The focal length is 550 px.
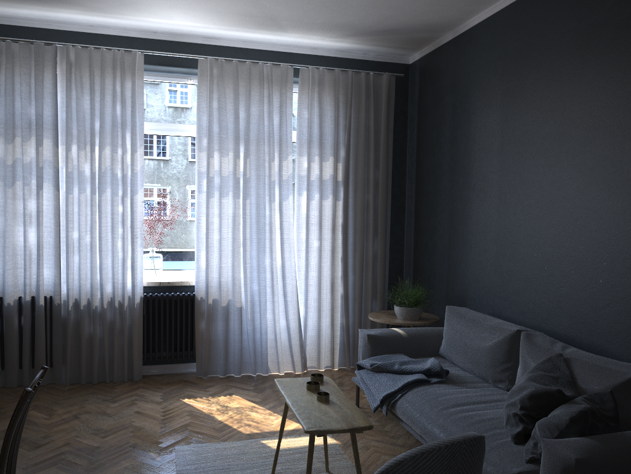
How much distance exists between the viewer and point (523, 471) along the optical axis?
7.47 ft

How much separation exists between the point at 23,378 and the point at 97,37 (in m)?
2.90

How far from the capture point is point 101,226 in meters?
4.51

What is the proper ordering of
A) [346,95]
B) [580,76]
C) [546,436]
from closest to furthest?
[546,436], [580,76], [346,95]

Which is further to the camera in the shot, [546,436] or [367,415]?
[367,415]

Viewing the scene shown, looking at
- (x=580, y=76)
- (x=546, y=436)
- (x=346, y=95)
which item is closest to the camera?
(x=546, y=436)

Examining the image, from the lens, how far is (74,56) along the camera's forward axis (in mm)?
4429

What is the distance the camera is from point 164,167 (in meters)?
5.03

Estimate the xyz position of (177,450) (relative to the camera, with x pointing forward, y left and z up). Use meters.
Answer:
(3.34, 0.84, -1.25)

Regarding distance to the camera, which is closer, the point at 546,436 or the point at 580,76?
the point at 546,436

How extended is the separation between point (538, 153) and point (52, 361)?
13.4 feet

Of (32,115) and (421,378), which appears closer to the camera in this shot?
(421,378)

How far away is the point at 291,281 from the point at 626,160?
114 inches

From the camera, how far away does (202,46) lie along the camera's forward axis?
15.9 feet

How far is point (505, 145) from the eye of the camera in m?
3.87

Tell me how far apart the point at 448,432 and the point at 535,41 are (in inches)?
99.4

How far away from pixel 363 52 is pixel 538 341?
328 centimetres

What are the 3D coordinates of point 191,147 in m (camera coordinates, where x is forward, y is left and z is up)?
(5.09, 1.16, 0.91)

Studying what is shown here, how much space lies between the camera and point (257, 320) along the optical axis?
494 cm

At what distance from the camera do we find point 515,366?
3281mm

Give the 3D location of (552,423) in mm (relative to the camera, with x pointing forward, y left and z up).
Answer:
(2275, -987, -740)

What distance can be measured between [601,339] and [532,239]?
81 centimetres

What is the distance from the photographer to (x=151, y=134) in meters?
4.98
